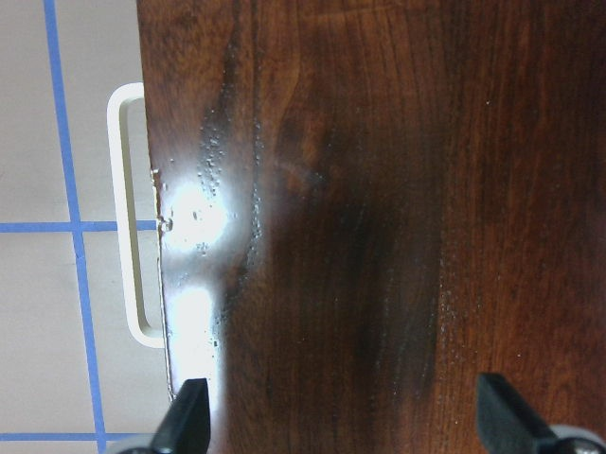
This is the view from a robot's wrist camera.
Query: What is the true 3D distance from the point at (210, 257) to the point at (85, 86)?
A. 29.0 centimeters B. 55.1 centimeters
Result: A
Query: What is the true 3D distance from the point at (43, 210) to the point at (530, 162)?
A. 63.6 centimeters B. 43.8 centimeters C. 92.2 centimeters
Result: B
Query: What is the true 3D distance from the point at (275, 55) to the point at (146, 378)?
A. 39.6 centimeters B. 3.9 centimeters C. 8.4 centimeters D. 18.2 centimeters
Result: A
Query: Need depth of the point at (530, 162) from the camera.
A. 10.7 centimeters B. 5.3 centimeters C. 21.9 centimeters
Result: C
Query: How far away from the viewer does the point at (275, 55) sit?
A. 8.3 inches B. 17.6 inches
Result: A
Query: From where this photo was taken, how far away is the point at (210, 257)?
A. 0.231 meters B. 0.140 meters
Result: A
